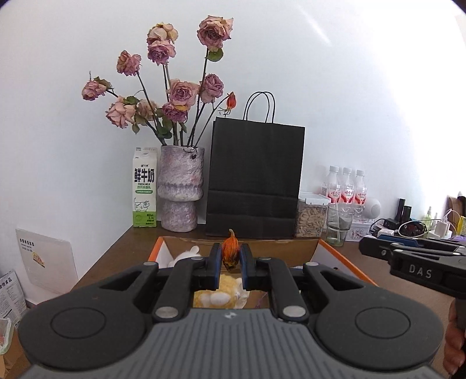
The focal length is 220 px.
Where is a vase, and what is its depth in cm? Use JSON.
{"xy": [180, 180], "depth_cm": 55.7}
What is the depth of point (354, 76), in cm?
63.5
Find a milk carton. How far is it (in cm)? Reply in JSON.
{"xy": [144, 161], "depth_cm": 57.0}
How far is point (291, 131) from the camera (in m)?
0.559
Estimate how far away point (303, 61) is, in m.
0.621
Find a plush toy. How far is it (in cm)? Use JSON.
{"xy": [230, 295], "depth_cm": 25.9}
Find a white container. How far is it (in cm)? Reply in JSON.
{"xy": [311, 215], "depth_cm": 61.3}
